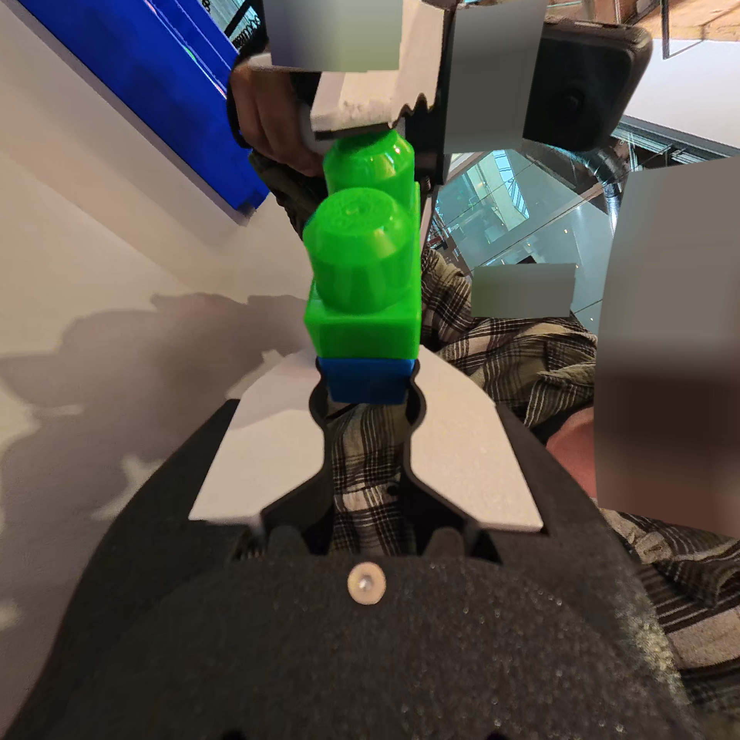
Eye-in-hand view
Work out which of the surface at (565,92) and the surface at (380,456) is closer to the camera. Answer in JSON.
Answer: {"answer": "surface at (565,92)"}
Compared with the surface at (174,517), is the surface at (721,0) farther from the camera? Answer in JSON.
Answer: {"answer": true}
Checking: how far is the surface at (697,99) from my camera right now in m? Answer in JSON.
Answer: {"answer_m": 2.13}
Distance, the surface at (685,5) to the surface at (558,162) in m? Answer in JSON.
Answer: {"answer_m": 1.33}
